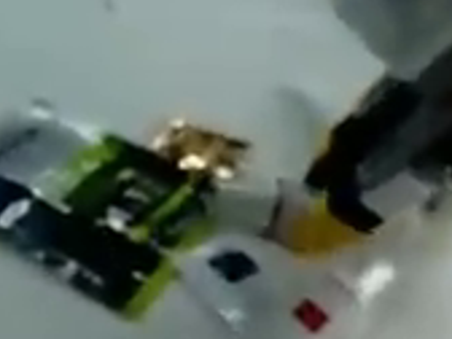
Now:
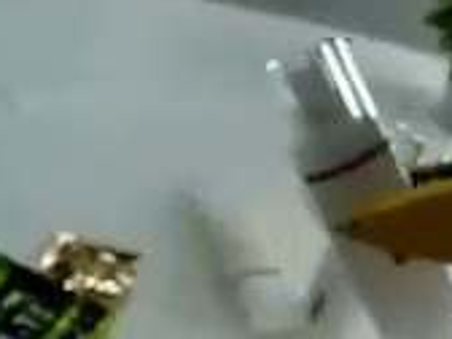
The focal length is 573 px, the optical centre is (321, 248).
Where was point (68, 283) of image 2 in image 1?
[182, 163]
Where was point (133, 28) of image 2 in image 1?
out of view
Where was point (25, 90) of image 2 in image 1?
out of view
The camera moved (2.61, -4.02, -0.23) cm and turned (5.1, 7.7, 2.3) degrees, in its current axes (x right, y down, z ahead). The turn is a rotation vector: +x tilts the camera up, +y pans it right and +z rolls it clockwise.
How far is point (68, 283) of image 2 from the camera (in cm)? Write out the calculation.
In image 1: (182, 163)
Lens distortion: too large to triangulate
Depth by eye ~ 34.2 cm
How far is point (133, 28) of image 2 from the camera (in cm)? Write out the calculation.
In image 1: out of view, so can't triangulate
Depth by eye ~ 82.9 cm
